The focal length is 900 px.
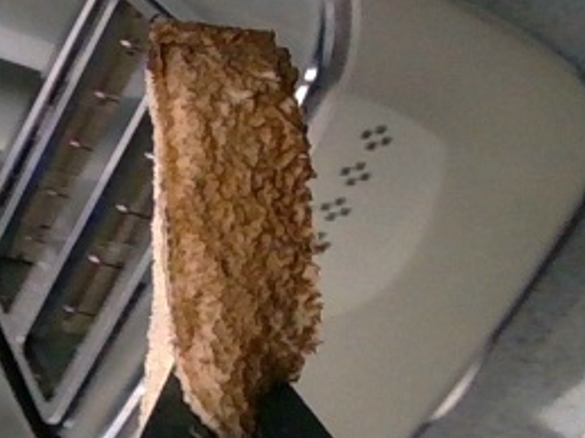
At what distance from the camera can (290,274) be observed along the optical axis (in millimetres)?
94

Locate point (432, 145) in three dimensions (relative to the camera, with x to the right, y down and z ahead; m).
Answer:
(0.045, -0.025, 0.313)

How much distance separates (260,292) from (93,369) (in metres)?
0.240

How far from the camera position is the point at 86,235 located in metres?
0.339

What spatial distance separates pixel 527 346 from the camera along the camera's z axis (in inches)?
16.30

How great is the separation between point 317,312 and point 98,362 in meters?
0.236

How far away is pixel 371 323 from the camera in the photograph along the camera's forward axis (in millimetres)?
349

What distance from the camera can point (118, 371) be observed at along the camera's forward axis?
30.7 cm

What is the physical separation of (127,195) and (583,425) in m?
0.209

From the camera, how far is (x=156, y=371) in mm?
98

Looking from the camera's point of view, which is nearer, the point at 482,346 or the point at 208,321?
the point at 208,321

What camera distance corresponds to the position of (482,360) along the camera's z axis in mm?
422

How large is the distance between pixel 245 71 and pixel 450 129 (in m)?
0.226

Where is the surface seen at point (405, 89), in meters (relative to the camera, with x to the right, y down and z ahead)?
(0.035, -0.041, 0.295)

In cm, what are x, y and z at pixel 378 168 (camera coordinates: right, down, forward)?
(2.7, -1.7, 30.1)

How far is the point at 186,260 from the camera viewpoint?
90 millimetres

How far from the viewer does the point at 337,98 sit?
27.6 centimetres

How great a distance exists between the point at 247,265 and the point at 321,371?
0.867ft
